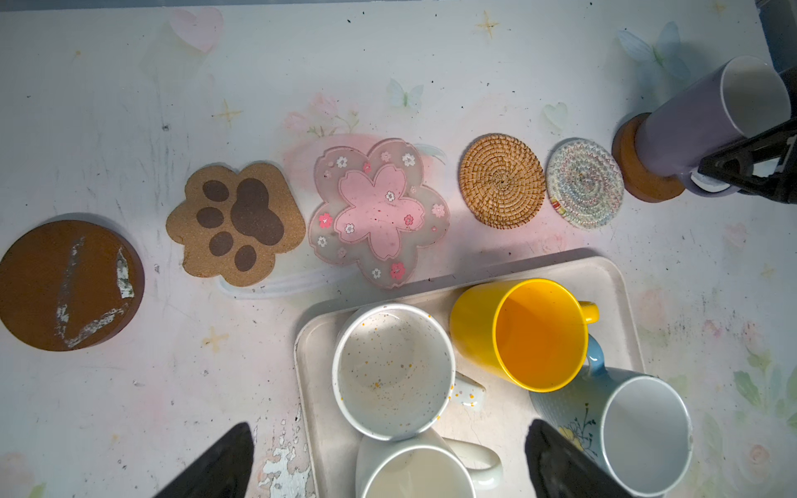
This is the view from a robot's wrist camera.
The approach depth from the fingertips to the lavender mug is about 245 millimeters.
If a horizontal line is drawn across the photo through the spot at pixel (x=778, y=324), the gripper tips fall below it.
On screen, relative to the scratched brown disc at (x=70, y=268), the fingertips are lower.
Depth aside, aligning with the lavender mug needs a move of 312 millimeters to the right and 91 millimeters up.
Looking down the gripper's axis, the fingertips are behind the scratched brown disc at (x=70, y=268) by 157 millimeters.
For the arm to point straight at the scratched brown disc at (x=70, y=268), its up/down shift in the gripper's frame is 27 millimeters down.
